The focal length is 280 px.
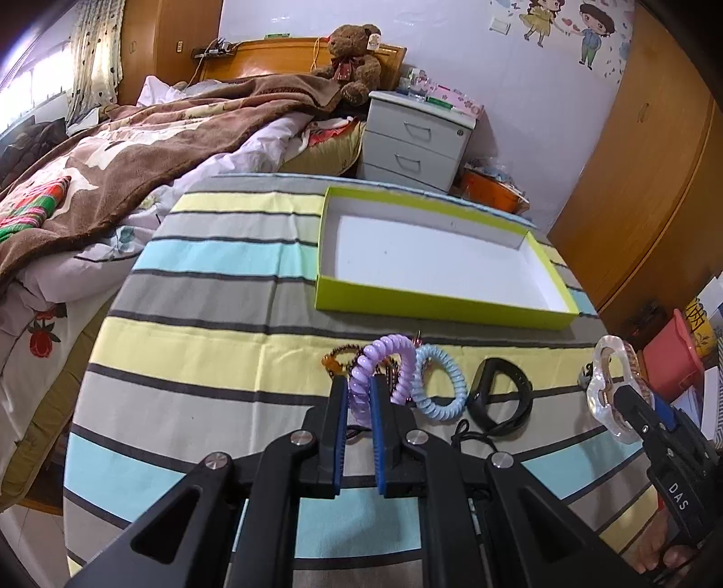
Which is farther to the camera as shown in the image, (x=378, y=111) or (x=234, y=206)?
(x=378, y=111)

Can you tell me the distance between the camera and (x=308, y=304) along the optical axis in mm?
215

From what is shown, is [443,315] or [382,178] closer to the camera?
[443,315]

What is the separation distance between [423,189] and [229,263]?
0.968 m

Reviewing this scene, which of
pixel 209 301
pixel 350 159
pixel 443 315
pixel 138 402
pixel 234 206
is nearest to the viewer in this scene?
pixel 138 402

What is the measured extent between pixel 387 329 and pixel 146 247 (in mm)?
257

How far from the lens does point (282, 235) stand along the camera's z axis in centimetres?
26.4

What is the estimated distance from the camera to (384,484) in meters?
0.061

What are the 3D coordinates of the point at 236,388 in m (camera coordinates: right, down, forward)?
(-0.078, 0.050, 0.162)

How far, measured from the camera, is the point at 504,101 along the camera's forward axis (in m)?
0.920

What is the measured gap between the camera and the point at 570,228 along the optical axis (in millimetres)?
986

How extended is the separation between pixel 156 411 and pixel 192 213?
0.761 ft

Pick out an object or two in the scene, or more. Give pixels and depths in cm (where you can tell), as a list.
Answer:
- blue coil [441, 385]: 19.3 cm
- purple coil tie [384, 369]
- striped cloth [204, 353]: 17.2 cm

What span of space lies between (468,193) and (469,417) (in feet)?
3.822

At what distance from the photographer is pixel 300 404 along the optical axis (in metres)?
0.165

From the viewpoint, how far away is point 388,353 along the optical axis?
137 millimetres

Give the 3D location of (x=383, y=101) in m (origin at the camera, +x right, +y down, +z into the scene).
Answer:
(0.094, -0.766, 0.802)

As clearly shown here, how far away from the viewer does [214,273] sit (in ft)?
0.717
